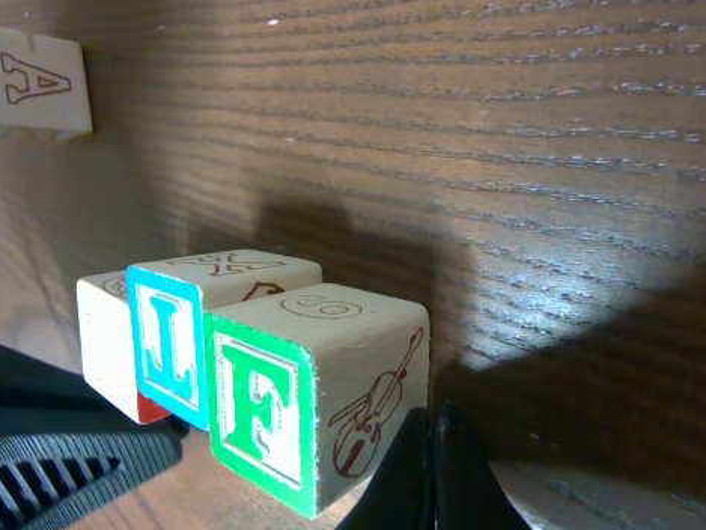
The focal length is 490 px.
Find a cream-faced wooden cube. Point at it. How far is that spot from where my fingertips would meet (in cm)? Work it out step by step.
Where the fingertips would meet: pixel (424, 448), depth ≈ 9.5 cm
Cream-faced wooden cube: pixel (17, 68), depth ≈ 15.2 cm
Ahead = object depth − fingertip depth = 15.2 − 9.5 = 5.7 cm
Right of the fingertips ≈ -12.8 cm
Down from the fingertips ≈ -9.8 cm
Total distance = √(ahead² + right² + down²) = √(5.7² + (-12.8)² + (-9.8)²) = 17.1 cm
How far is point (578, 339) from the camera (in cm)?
7.9
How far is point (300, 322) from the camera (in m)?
0.083
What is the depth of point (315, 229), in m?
0.112
